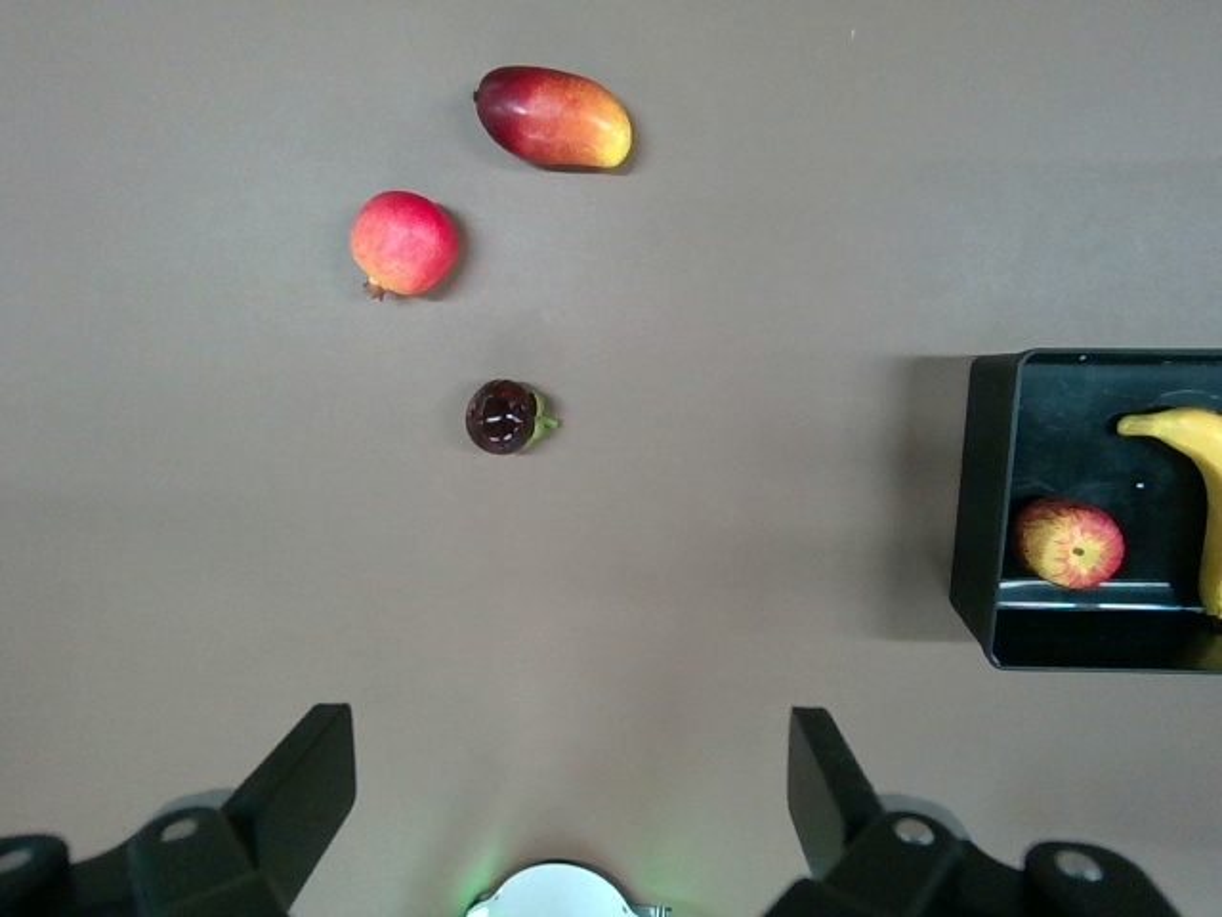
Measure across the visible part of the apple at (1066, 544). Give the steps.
True size ≈ 6.6 cm
Endpoints: (1057, 582), (1078, 501)
Size in pixels = √((1078 - 1057)² + (582 - 501)²) = 84 px
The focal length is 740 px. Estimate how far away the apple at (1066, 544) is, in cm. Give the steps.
Distance = focal length × true size / size in pixels = 740 × 6.6 / 84 = 58.1 cm
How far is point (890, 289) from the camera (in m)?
0.606
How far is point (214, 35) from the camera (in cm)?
59.8
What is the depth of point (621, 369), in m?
0.630
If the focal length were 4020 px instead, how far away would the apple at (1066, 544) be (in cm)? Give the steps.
Distance = focal length × true size / size in pixels = 4020 × 6.6 / 84 = 315.9 cm
